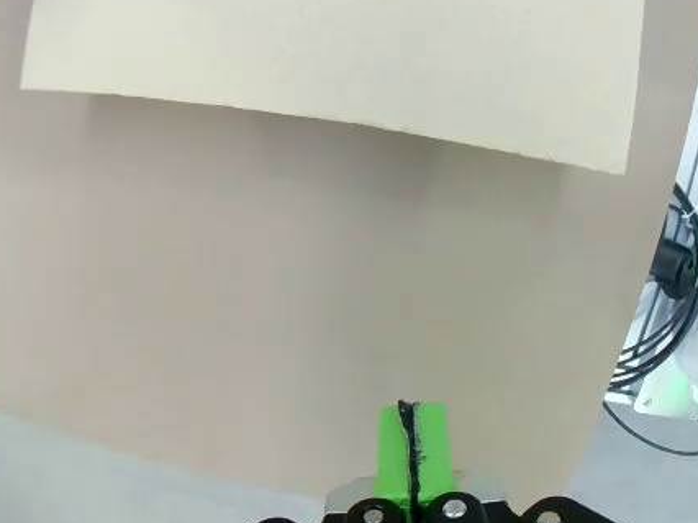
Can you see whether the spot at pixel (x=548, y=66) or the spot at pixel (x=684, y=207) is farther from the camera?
the spot at pixel (x=684, y=207)

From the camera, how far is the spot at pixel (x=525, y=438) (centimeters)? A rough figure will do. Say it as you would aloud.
forty-eight centimetres

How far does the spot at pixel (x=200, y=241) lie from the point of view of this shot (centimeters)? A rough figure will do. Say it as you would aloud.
forty-five centimetres

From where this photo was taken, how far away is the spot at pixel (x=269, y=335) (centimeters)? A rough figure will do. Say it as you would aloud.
forty-seven centimetres

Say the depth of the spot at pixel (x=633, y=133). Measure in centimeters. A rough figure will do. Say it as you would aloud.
thirty-nine centimetres

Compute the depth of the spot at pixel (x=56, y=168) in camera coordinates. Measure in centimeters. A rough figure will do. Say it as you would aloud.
forty-four centimetres

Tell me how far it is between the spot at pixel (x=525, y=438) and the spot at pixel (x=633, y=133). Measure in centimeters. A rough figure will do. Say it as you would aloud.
twenty-seven centimetres

